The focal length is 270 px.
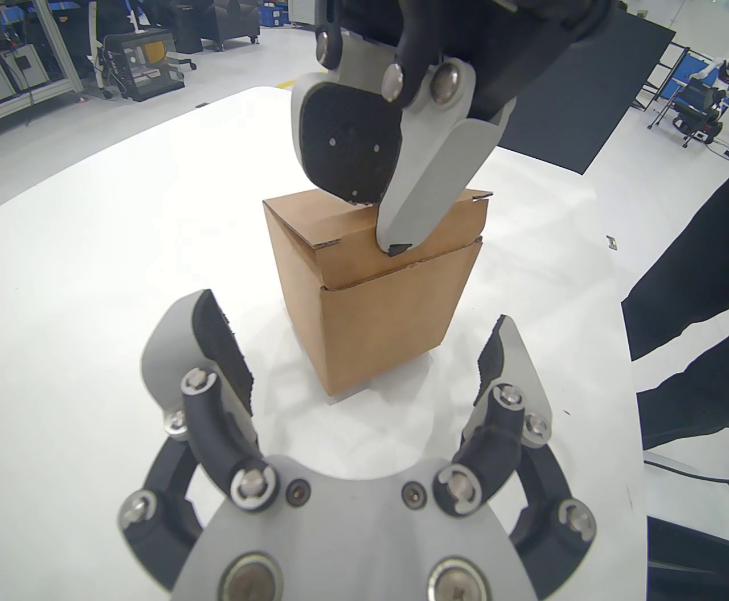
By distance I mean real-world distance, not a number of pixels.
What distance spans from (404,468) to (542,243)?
26.4 centimetres

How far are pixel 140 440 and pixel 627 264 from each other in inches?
82.01

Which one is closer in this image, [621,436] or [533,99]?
[621,436]

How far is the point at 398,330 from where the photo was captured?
0.464ft

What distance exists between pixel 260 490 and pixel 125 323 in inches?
7.53

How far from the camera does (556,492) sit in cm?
6.7

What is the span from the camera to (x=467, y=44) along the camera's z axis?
0.202ft

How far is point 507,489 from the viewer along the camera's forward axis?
0.459 ft

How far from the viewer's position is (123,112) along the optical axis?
1975mm

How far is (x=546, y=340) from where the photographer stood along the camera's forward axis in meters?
0.203

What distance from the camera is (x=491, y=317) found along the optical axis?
0.697 feet

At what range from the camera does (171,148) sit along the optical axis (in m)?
0.334

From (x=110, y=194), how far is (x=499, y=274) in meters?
0.397

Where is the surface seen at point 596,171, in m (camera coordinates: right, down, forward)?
(2.009, -1.117, 2.135)

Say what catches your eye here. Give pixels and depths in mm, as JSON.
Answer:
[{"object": "brown carton", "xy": [376, 320], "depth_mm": 127}]

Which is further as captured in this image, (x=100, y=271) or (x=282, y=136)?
(x=282, y=136)

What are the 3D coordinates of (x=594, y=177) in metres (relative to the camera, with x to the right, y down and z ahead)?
(1.914, -1.021, 2.054)

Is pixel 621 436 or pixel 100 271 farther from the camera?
pixel 100 271
